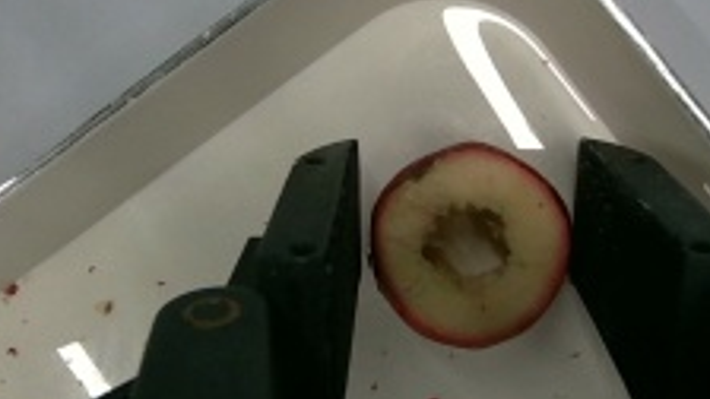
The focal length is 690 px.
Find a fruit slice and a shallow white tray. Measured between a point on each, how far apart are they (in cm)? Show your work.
Fruit slice: at (470, 226), depth ~ 10.0 cm
Shallow white tray: at (438, 36), depth ~ 11.9 cm
Offset in the image plane ~ 3.1 cm
Depth offset = 11.9 - 10.0 = 1.9 cm
Total distance = sqrt(offset in the image plane**2 + depth offset**2) = sqrt(3.1**2 + 1.9**2) = 3.6 cm
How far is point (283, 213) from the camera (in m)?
0.08
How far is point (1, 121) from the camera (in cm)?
13.0
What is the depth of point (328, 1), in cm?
11.3
